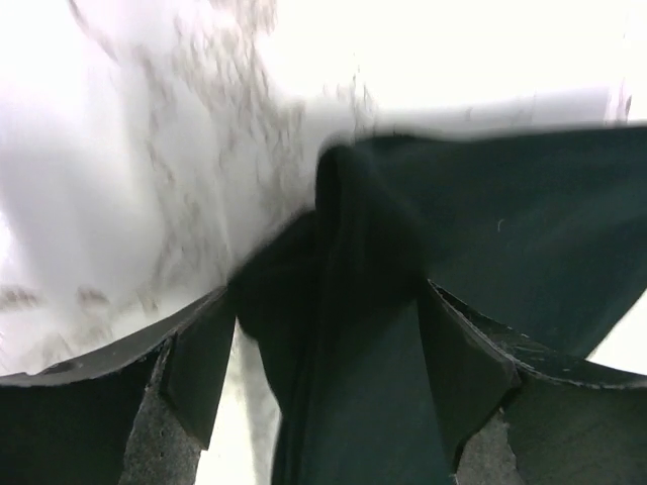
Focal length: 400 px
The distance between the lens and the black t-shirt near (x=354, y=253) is sixteen centimetres.
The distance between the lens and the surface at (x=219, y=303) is thirteen centimetres.
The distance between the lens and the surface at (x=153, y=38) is eleven centimetres.
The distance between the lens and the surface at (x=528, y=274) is twenty-two centimetres.
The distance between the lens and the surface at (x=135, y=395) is seven centimetres.
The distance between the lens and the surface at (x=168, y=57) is twelve centimetres.
